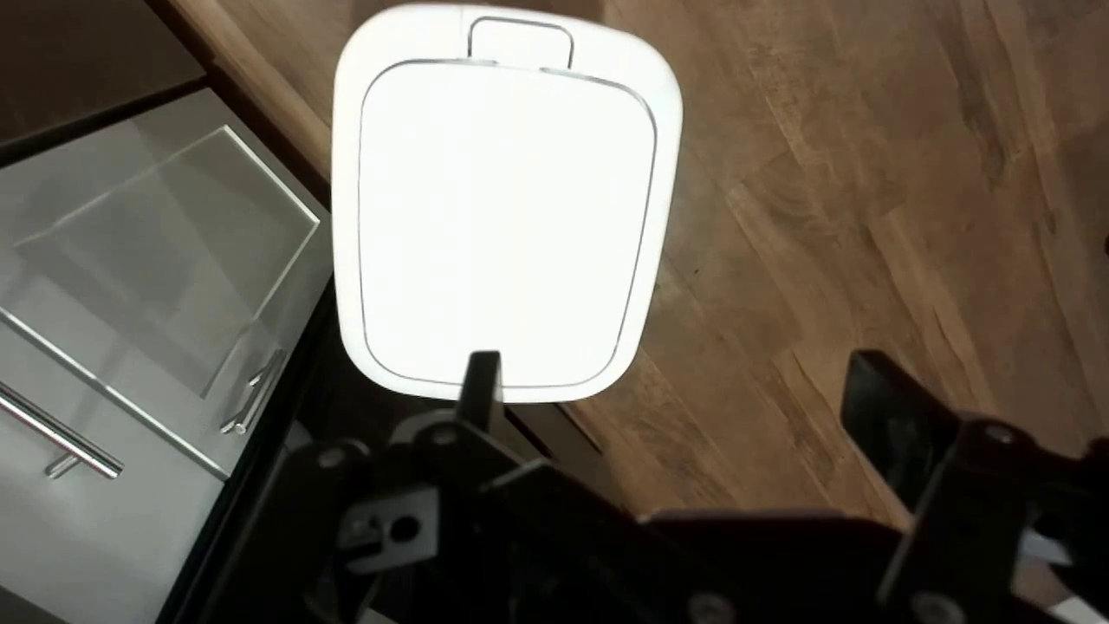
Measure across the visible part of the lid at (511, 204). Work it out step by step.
Physical size ≈ 30.9 cm
Opposite edges: (333, 195), (666, 213)
Size in pixels = √((666 − 333)² + (213 − 195)²) = 333 px
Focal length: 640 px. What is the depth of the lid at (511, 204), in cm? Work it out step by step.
Distance = focal length × physical size ÷ size in pixels = 640 × 30.9 ÷ 333 = 59.4 cm
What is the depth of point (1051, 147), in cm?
127.0
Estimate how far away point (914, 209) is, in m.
1.29
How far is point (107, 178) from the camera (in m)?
0.63
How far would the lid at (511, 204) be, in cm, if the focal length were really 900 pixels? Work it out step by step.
Distance = focal length × physical size ÷ size in pixels = 900 × 30.9 ÷ 333 = 83.5 cm
